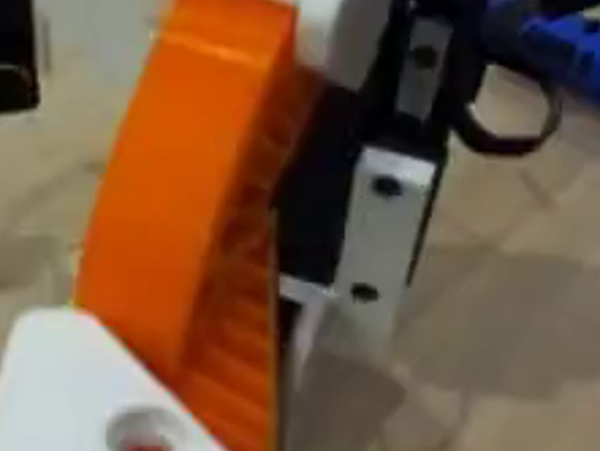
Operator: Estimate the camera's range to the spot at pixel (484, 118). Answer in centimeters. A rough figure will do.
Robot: About 55 cm
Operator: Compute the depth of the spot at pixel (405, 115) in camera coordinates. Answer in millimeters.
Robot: About 234 mm
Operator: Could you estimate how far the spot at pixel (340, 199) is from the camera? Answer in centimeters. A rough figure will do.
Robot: About 24 cm
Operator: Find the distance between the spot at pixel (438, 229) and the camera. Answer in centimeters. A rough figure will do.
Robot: About 47 cm
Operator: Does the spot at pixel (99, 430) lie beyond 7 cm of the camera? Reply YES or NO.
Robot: YES
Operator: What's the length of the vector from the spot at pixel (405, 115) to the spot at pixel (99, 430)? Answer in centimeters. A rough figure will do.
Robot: About 15 cm
